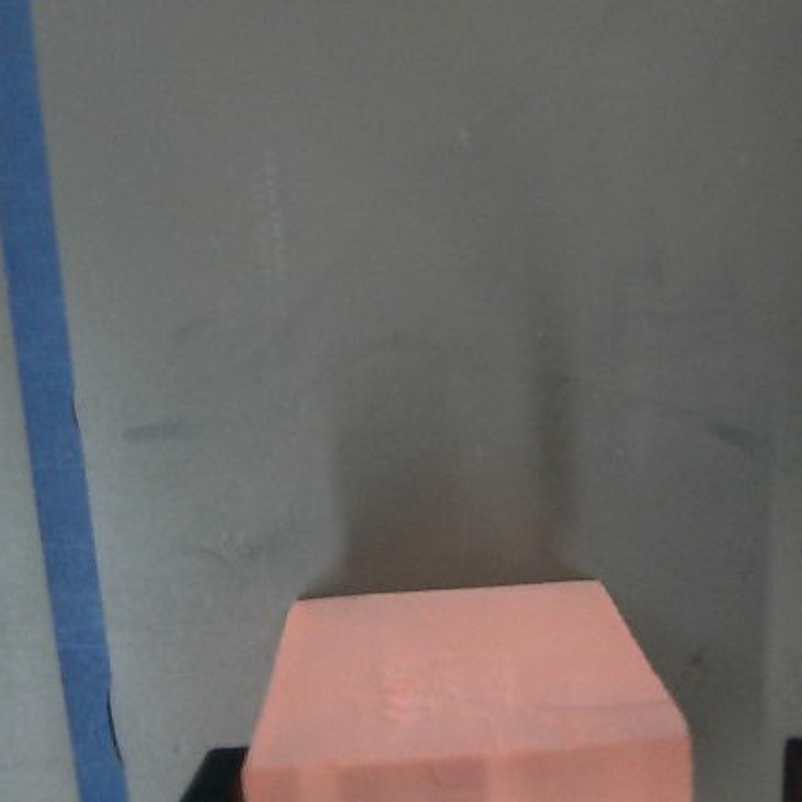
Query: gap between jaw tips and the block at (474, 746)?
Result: 2 inches
